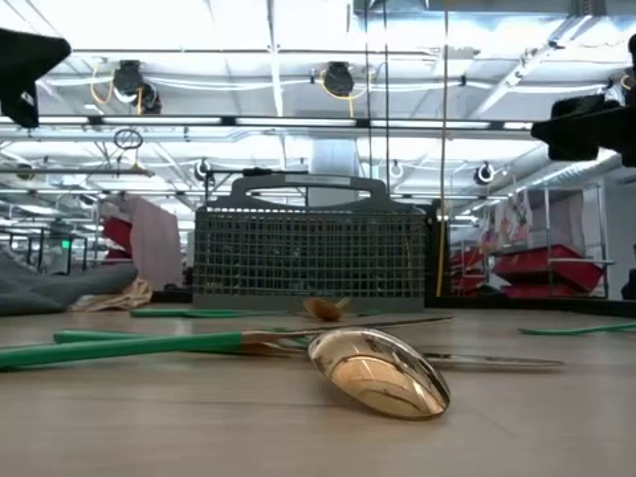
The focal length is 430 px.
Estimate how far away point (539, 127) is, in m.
0.365
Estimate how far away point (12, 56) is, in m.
0.365
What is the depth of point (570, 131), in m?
0.330
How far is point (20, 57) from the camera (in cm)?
36.7
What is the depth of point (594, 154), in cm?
38.3
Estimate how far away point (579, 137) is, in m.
0.330
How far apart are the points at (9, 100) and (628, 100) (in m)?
0.559
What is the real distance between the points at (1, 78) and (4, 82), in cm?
0.5
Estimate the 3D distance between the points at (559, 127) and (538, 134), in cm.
2.1
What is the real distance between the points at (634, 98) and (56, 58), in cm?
50.9
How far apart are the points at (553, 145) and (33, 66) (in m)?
0.460
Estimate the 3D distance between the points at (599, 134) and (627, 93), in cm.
9.7
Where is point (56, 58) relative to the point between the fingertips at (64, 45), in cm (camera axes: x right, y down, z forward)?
-0.9, 1.0, 0.3
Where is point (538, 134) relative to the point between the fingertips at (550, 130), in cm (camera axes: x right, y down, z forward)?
0.0, -0.1, 1.7
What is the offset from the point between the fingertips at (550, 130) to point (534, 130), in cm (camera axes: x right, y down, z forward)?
-0.4, -0.4, 1.6
